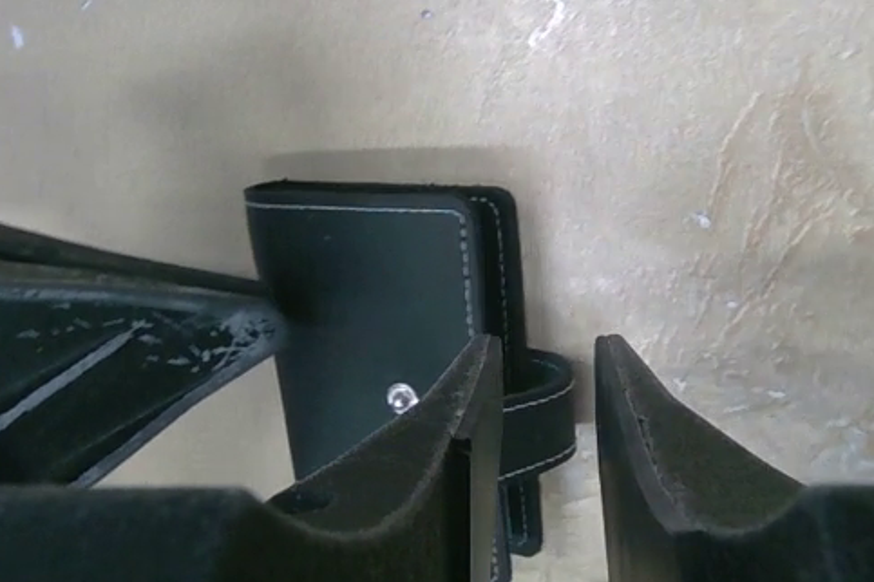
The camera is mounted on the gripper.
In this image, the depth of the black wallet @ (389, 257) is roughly 7 inches.
